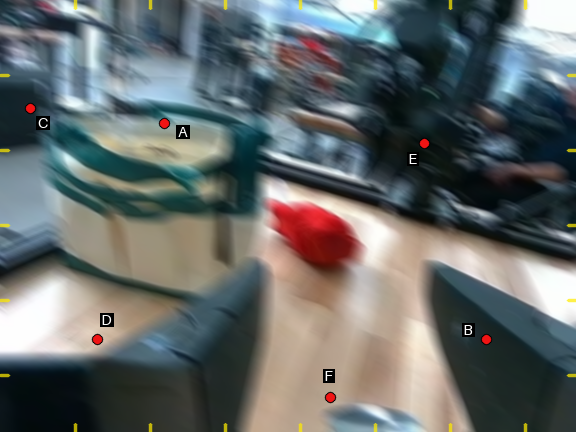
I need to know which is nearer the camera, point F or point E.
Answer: point F
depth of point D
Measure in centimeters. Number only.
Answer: 32.3
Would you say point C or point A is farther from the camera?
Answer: point C
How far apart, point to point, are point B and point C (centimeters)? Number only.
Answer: 366.9
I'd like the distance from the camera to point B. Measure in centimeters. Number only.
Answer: 7.4
